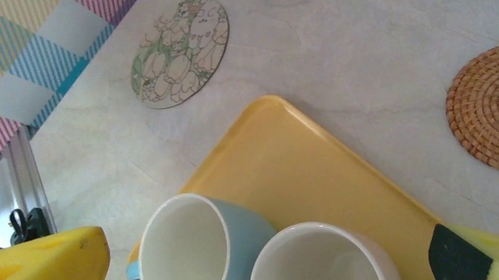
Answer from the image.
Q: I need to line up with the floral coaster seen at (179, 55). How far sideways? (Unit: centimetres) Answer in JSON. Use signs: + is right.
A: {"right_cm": -12.4}
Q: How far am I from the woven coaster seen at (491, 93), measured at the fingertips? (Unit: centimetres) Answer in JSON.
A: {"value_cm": 24.9}
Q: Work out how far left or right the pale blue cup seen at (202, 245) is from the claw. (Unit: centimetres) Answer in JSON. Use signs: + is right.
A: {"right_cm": -5.7}
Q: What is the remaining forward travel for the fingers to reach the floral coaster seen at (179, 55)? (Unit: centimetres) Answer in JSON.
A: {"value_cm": 39.3}
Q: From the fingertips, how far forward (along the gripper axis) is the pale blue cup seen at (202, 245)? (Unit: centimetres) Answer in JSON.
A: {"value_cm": 14.4}
